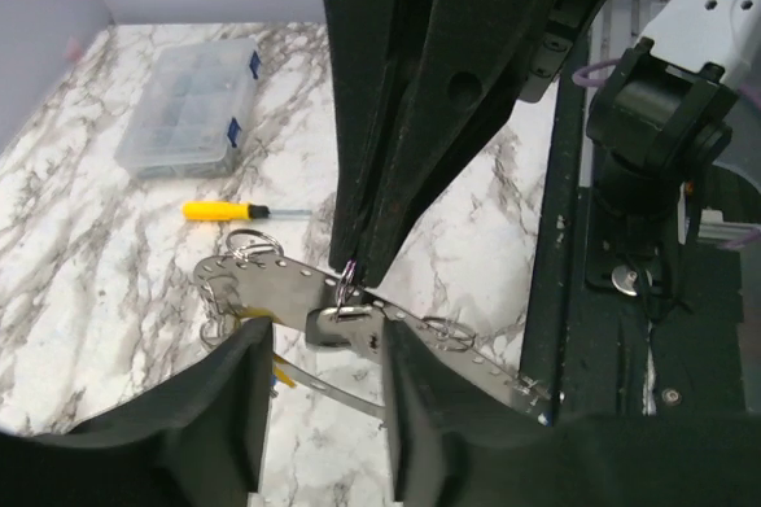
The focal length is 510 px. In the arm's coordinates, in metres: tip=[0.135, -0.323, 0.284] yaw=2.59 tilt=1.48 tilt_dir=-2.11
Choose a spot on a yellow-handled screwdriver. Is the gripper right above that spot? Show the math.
Yellow-handled screwdriver: at (209, 212)
Going straight down, the gripper lands at: (416, 498)
Error right in the image: about -0.194 m
Error up in the image: about 0.285 m
Image right, in the arm's axes = (cos(yaw), sin(yaw)) = (cos(2.59), sin(2.59)) = (-0.852, 0.524)
Image up, in the arm's axes = (-sin(yaw), cos(yaw)) = (-0.524, -0.852)
Move = error right * image right + error up * image up = -0.194 * (-0.852, 0.524) + 0.285 * (-0.524, -0.852) = (0.016, -0.344) m
New position = tip + move = (0.135, -0.323) + (0.016, -0.344) = (0.151, -0.667) m
Length of the move = sqrt(0.016^2 + (-0.344)^2) = 0.344 m
Lined up (within 0.02 m)? 0.344 >= 0.02, so no
